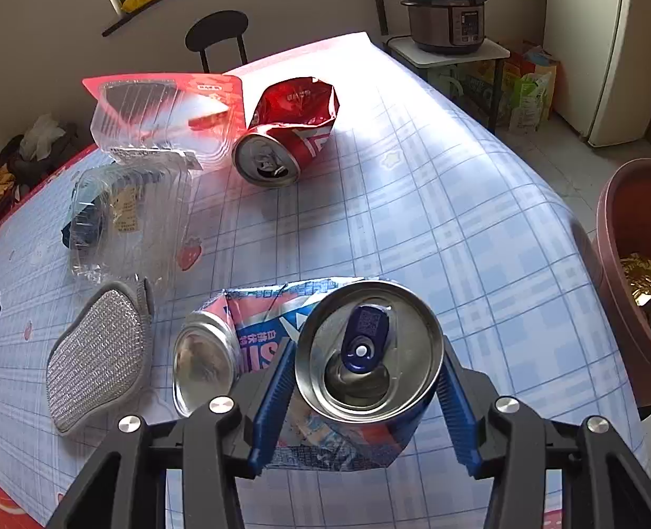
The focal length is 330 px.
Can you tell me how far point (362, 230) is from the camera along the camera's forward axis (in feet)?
0.678

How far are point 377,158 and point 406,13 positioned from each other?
50.47 inches

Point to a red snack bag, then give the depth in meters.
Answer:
(300, 102), 0.251 meters

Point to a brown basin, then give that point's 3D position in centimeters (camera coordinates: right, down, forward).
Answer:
(622, 205), at (29.5, -6.0, 22.0)

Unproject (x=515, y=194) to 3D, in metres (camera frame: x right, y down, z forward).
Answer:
(0.102, -0.038, 0.151)

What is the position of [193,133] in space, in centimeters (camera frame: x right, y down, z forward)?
(-11.3, -10.7, 24.1)

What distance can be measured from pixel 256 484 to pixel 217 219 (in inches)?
7.78

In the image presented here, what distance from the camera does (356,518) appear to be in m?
0.123

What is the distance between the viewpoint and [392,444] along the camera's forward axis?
97 mm

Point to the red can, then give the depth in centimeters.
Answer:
(279, 152), 21.7 centimeters

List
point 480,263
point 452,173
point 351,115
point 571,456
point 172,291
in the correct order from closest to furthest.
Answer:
1. point 571,456
2. point 480,263
3. point 452,173
4. point 172,291
5. point 351,115

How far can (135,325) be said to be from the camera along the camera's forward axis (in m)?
0.199

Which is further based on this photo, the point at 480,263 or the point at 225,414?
the point at 480,263

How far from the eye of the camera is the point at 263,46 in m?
1.073

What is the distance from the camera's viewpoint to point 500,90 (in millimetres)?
1095

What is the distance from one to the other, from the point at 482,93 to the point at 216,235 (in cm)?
137.5

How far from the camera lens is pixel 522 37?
3.607ft

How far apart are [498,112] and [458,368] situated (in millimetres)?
1381

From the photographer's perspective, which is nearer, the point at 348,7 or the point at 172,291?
the point at 172,291

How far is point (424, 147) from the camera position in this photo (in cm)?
20.8
